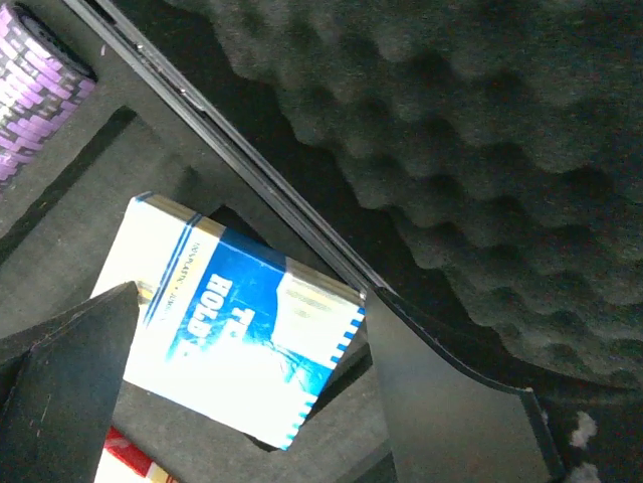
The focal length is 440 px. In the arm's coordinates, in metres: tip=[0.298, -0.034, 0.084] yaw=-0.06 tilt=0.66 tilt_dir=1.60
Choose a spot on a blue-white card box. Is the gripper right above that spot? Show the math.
Blue-white card box: at (234, 332)
Going straight down, the gripper lands at: (249, 292)
Error right in the image ≈ -0.006 m
Error up in the image ≈ -0.014 m
Image right, in the arm's axes = (cos(yaw), sin(yaw)) = (cos(-0.06), sin(-0.06)) = (0.998, -0.060)
Image up, in the arm's axes = (-sin(yaw), cos(yaw)) = (0.060, 0.998)
Move = error right × image right + error up × image up = -0.006 × (0.998, -0.060) + (-0.014) × (0.060, 0.998) = (-0.007, -0.014) m
Target = tip + move = (0.298, -0.034) + (-0.007, -0.014) = (0.291, -0.048) m
Length of the move = √((-0.007)² + (-0.014)²) = 0.016 m
Lined up (within 0.02 m)? 0.016 < 0.02, so yes
